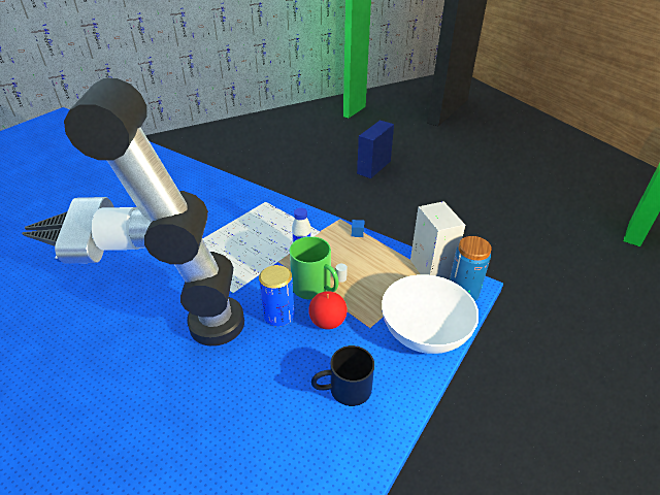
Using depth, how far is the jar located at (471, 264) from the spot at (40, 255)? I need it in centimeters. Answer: 102.8 cm.
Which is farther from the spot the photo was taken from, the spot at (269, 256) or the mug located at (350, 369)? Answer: The spot at (269, 256).
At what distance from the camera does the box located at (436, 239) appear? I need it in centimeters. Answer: 101.3 cm.
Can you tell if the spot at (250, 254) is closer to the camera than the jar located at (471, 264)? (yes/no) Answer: No.
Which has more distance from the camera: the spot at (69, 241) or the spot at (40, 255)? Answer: The spot at (40, 255).
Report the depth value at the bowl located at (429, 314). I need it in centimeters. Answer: 102.7 cm.
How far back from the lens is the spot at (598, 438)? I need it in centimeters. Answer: 172.7 cm.
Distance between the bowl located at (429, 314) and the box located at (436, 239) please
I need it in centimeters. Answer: 16.1 cm.
